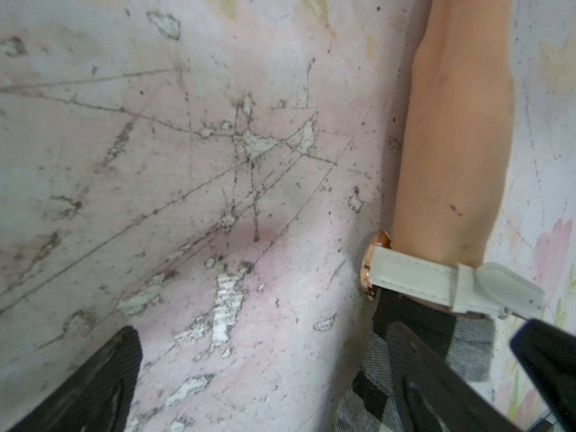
Q1. Figure out whether the white-strapped watch @ x=488, y=290 lies left or right of the hand. Format: JSON
A1. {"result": "right"}

Q2. Tell me the distance from the viewpoint to the white-strapped watch @ x=488, y=290. (in centimeters) No need to be exact. Format: JSON
A2. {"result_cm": 11}

